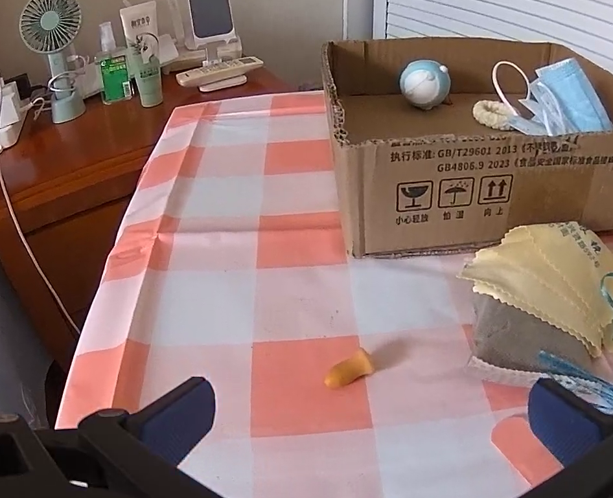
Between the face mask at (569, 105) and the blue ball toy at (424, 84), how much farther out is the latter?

Roughly 8.8 cm.

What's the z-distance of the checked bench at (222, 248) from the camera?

The checked bench at (222, 248) sits about 30.0 cm away.

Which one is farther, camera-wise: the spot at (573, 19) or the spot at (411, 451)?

The spot at (573, 19), by depth.

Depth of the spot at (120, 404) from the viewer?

Close to 21.2 cm.

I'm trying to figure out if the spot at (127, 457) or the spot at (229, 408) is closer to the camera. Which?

The spot at (127, 457) is closer.

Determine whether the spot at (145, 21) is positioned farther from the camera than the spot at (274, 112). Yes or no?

Yes

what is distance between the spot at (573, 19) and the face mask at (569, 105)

About 36.8 cm apart.

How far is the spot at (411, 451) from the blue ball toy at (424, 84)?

The distance is about 31.9 cm.

